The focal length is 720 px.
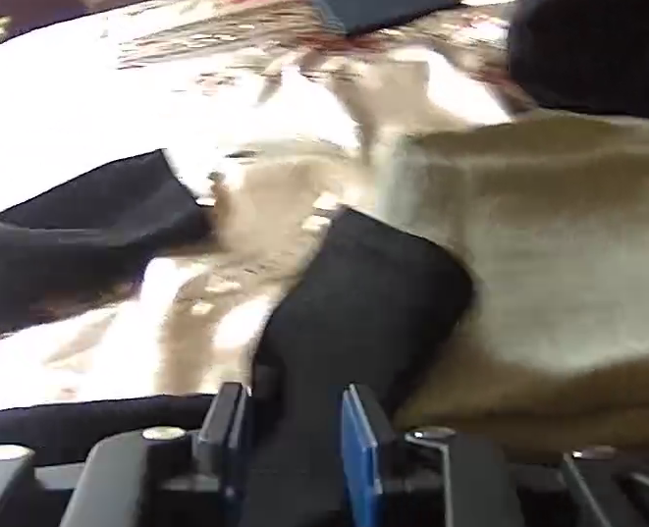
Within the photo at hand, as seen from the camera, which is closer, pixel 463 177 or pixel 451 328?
pixel 451 328

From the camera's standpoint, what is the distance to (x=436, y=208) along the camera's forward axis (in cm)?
31.5

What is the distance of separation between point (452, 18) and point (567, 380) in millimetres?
653

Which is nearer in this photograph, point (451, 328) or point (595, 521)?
point (595, 521)

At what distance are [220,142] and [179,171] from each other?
0.054 meters

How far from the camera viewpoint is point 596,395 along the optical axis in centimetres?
22.1

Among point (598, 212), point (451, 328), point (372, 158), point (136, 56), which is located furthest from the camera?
point (136, 56)

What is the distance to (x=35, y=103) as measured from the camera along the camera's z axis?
757 millimetres

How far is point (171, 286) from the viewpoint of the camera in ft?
1.338

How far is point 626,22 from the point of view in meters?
0.465

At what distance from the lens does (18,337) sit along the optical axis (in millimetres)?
385

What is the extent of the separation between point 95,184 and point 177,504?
45.2 cm

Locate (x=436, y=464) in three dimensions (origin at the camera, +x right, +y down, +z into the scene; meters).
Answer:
(0.015, 0.027, 0.095)

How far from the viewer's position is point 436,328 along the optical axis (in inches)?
9.62

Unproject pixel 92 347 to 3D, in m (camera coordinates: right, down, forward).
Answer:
(-0.120, 0.045, 0.368)

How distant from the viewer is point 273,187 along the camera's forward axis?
0.486 metres

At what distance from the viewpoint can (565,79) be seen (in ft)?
1.607

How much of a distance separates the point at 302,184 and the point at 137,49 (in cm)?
49.7

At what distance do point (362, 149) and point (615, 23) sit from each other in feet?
0.668

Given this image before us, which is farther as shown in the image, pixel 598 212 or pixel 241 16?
pixel 241 16

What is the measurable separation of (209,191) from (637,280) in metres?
0.307

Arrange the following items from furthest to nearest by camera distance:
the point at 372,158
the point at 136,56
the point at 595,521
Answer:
1. the point at 136,56
2. the point at 372,158
3. the point at 595,521

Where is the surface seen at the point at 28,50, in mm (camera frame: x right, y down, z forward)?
(-438, -315, 995)
